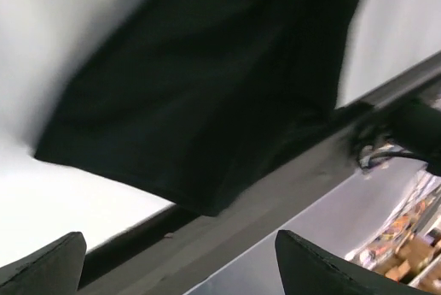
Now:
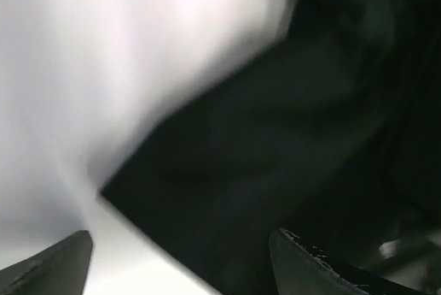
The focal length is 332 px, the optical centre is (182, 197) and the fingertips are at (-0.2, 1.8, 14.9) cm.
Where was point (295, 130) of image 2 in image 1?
[197, 57]
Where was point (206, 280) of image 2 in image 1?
[141, 189]
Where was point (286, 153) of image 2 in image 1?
[192, 78]
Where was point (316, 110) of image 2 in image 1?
[215, 35]
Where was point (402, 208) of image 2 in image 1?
[300, 108]
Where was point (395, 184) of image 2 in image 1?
[295, 88]
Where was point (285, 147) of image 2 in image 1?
[191, 73]
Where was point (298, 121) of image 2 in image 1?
[198, 49]
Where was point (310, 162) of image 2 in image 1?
[217, 80]
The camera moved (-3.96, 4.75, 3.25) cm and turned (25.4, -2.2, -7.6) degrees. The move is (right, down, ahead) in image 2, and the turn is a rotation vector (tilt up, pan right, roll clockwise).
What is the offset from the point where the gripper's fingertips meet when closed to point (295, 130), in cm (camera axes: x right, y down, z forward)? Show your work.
Match in image 1: (197, 57)
Lens distortion: small
With the camera's turn undone = (197, 57) rotated by (-25.4, 2.2, 7.6) degrees = (216, 215)
Disparity in y = 215 − 130 = 85 px
Pixels from centre = 215 − 197 = 18 px
Depth = (focal length × move down − pixels from centre × move ahead) / disparity = (332 × 4.75 − 18 × 3.25) / 85 = (1577 − 58.5) / 85 = 1518.5 / 85 = 17.9 cm
Right of the camera = (x − centre x) × depth / focal length = (295 − 182) × 17.9 / 332 = 6.1 cm
Down from the camera = (y − centre y) × depth / focal length = (130 − 197) × 17.9 / 332 = -3.6 cm
From the fingertips = (right, down, depth) − fingertips = (6.1, -3.6, 17.9) − (-0.2, 1.8, 14.9) = (6.3, -5.4, 3.0) cm
Would the fingertips close on that exact spot? no
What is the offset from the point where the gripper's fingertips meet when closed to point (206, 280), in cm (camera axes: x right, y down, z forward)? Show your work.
Match in image 1: (141, 189)
Lens distortion: small
With the camera's turn undone = (141, 189) rotated by (-25.4, 2.2, 7.6) degrees = (142, 339)
Disparity in x = 142 − 206 = -64 px
Pixels from centre = 142 − 182 = -40 px
Depth = (focal length × move right − pixels from centre × move ahead) / disparity = (332 × (-3.96) − (-40) × 3.25) / (-64) = (-1314.72 − (-130)) / (-64) = -1184.72 / (-64) = 18.5 cm
Right of the camera = (x − centre x) × depth / focal length = (206 − 182) × 18.5 / 332 = 1.3 cm
Down from the camera = (y − centre y) × depth / focal length = (280 − 197) × 18.5 / 332 = 4.6 cm
From the fingertips = (right, down, depth) − fingertips = (1.3, 4.6, 18.5) − (-0.2, 1.8, 14.9) = (1.5, 2.8, 3.6) cm
Would the fingertips close on that exact spot? no
